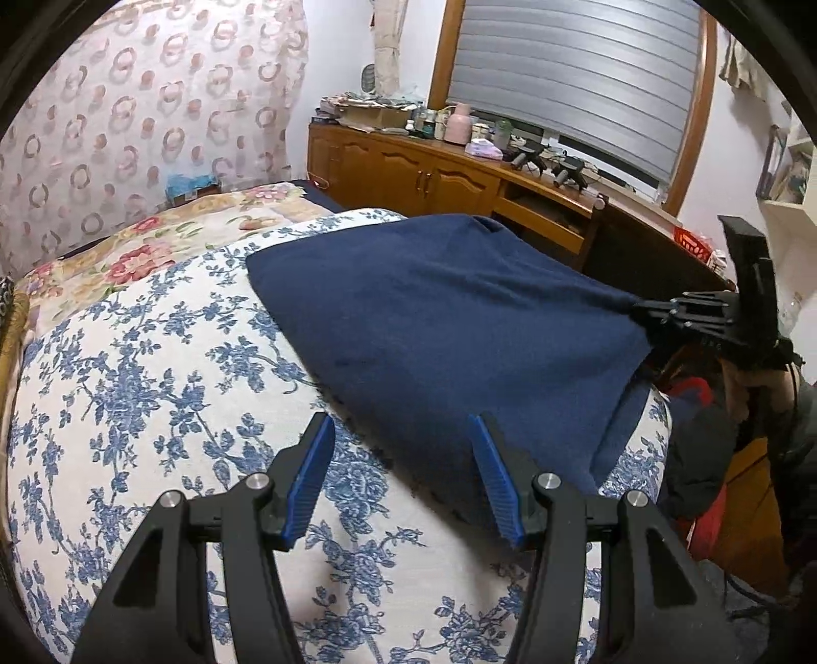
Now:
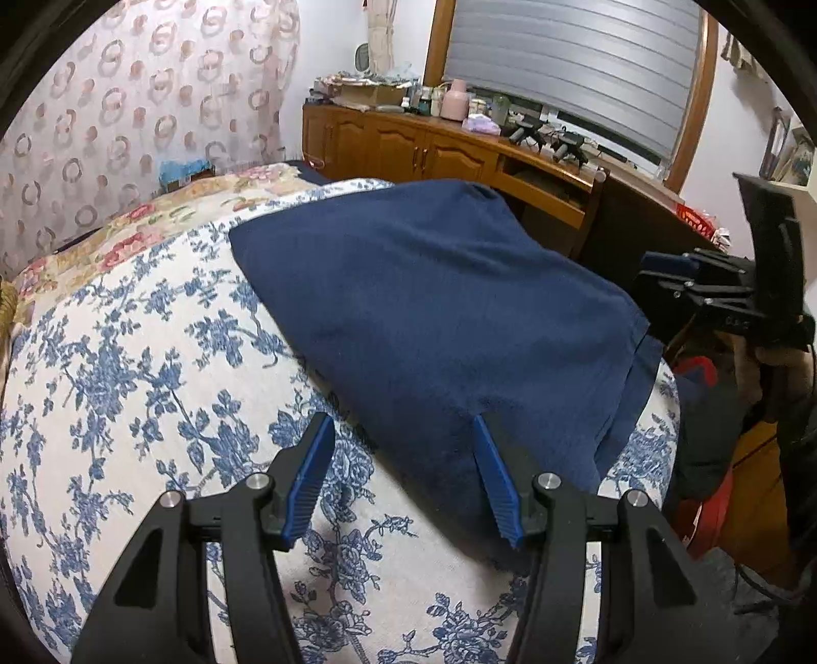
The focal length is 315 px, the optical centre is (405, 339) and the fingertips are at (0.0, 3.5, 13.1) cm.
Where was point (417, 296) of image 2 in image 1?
[428, 323]
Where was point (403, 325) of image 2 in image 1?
[415, 349]
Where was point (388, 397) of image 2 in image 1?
[400, 416]
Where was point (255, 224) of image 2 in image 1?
[271, 252]
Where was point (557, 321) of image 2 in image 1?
[559, 340]
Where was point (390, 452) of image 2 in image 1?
[402, 470]
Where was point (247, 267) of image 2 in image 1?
[264, 294]
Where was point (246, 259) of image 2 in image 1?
[263, 287]
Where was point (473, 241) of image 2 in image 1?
[480, 272]
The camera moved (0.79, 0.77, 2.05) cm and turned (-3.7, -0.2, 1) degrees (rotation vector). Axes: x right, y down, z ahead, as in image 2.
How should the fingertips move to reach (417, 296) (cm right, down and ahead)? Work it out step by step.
Same point in image 1: (428, 323)
Lens distortion: too large to triangulate
Estimated depth ≈ 20.0 cm
Right of the camera = (x − centre x) × depth / focal length = (417 − 405) × 20.0 / 315 = 0.8 cm
Down from the camera = (y − centre y) × depth / focal length = (296 − 339) × 20.0 / 315 = -2.7 cm
From the fingertips = (right, down, depth) − fingertips = (0.8, -2.7, 20.0) − (0.0, 3.5, 13.1) = (0.8, -6.2, 6.9) cm
Between the fingers? no
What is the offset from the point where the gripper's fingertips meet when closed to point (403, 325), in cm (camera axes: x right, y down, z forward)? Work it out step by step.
Same point in image 1: (415, 349)
Lens distortion: small
With the camera's turn undone = (415, 349) rotated by (3.7, 0.2, -1) degrees = (416, 328)
Disparity in x = 416 − 403 = 13 px
Pixels from centre = 416 − 405 = 11 px
Depth = (focal length × move right − pixels from centre × move ahead) / disparity = (315 × 0.79 − 11 × 2.05) / 13 = (248.85 − 22.55) / 13 = 226.3 / 13 = 17.4 cm
Right of the camera = (x − centre x) × depth / focal length = (403 − 405) × 17.4 / 315 = -0.1 cm
Down from the camera = (y − centre y) × depth / focal length = (325 − 339) × 17.4 / 315 = -0.8 cm
From the fingertips = (right, down, depth) − fingertips = (-0.1, -0.8, 17.4) − (0.0, 3.5, 13.1) = (-0.1, -4.3, 4.3) cm
Between the fingers? no
